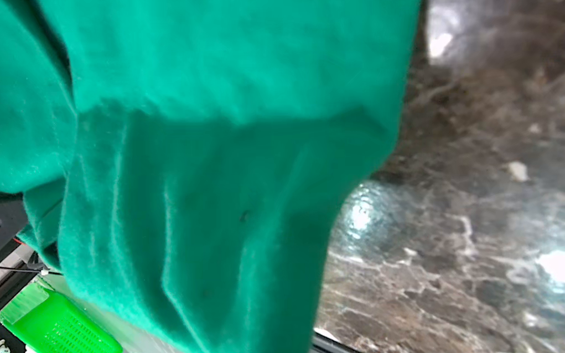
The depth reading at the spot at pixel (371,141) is 8.8 centimetres.
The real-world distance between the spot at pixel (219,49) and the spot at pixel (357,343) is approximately 15.8 centimetres.
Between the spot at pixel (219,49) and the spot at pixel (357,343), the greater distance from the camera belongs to the spot at pixel (357,343).
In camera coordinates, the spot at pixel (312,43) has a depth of 8.2 centimetres.
